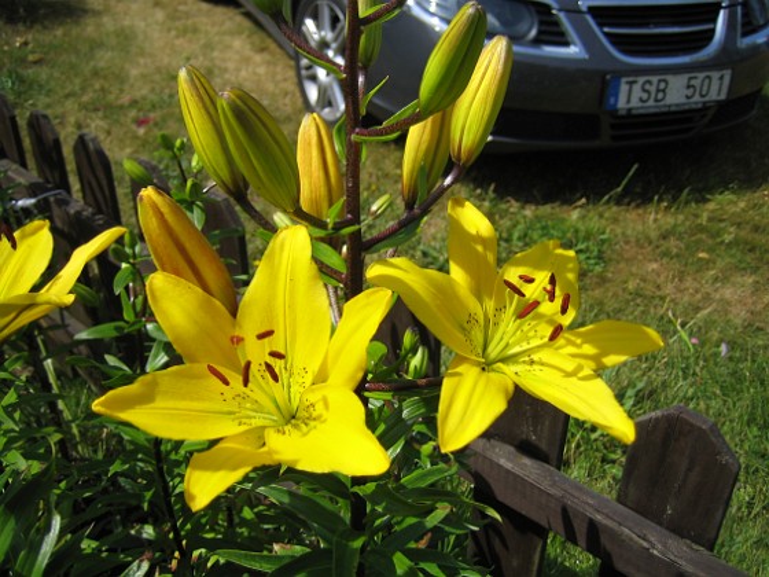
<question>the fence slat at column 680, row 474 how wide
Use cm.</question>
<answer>About 8.7 cm across.</answer>
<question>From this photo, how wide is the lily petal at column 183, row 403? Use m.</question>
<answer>Close to 0.039 m.</answer>
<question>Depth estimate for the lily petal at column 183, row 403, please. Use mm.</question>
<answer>I'd estimate 629 mm.</answer>
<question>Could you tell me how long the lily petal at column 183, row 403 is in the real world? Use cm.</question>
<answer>It's about 8.3 cm long.</answer>
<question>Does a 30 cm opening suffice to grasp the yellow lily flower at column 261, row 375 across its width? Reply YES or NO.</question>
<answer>YES</answer>
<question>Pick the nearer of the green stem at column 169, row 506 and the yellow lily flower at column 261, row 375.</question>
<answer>The nearer one is the yellow lily flower.</answer>
